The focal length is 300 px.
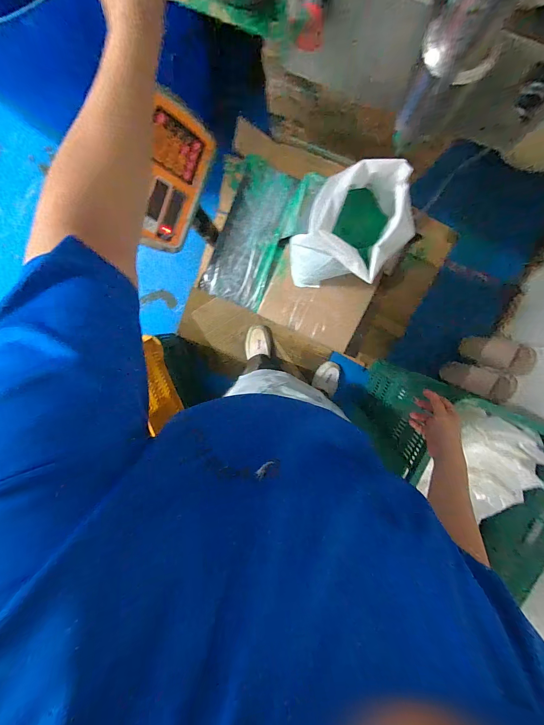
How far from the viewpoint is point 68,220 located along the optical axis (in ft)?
0.740

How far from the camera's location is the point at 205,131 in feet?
1.796

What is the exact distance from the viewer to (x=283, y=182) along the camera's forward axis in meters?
0.649

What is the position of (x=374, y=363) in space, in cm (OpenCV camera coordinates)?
(40.3, 0.5, 119.3)

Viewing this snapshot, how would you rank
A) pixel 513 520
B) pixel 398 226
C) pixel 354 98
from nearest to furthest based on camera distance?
pixel 398 226 → pixel 354 98 → pixel 513 520

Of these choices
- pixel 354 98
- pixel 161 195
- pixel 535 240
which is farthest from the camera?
pixel 535 240

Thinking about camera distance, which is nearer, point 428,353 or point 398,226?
point 398,226

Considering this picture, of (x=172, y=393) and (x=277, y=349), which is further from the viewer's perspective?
(x=277, y=349)

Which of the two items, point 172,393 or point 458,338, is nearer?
point 172,393

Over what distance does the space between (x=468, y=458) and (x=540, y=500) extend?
0.546 feet

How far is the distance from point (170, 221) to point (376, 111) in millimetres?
562

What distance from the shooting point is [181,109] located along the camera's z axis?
516mm

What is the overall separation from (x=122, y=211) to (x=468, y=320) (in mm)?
1191

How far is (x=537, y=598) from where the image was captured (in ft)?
2.393

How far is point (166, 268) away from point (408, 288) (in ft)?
3.094

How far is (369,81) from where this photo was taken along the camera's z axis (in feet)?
2.185

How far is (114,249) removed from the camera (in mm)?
257

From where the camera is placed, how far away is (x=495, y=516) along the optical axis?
2.655 feet

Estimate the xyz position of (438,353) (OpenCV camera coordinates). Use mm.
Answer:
(661, -36, 1200)

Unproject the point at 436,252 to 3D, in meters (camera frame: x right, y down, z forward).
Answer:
(0.614, -0.409, 1.128)

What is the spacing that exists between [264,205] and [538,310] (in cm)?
107.7

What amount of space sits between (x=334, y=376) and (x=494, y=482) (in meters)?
0.589

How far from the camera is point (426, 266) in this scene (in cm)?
113.3
